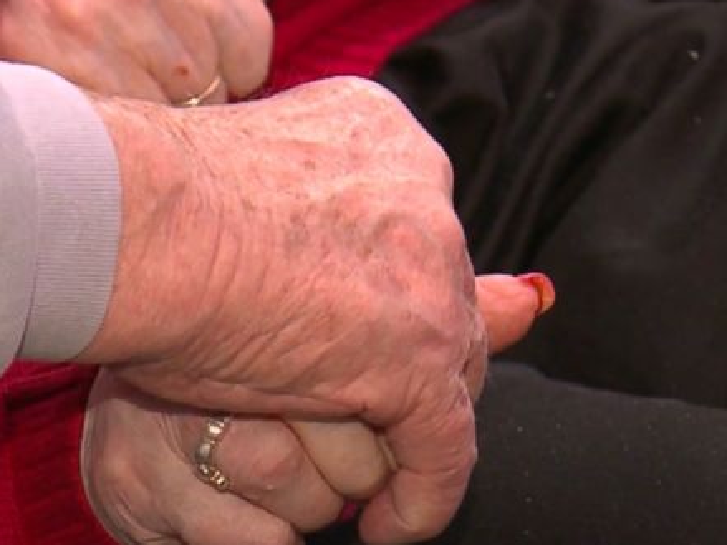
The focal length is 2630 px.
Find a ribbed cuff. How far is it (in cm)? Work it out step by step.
Position in the image: (67, 212)
Opposite edges: (53, 73), (73, 355)
Span in the image = √((73 - 53)² + (355 - 73)²) = 283 px
True span ≈ 7.8 cm
Depth = focal length · true span / span in the image = 2630 · 7.8 / 283 = 72.5 cm
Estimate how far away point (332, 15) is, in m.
1.024
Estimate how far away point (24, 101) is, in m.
0.722
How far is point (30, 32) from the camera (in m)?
0.858
